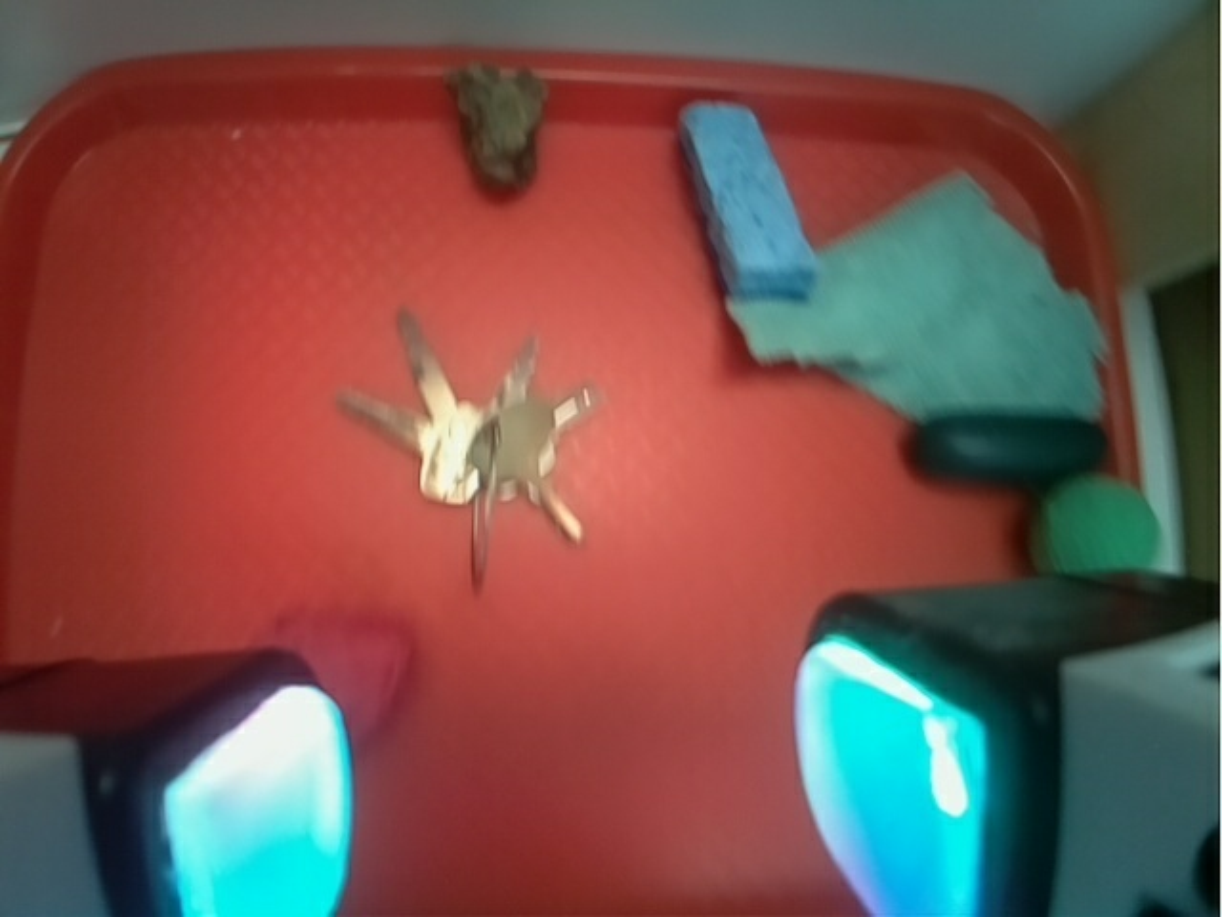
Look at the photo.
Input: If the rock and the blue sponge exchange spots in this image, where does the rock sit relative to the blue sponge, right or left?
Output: right
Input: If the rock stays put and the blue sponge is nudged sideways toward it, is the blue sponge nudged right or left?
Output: left
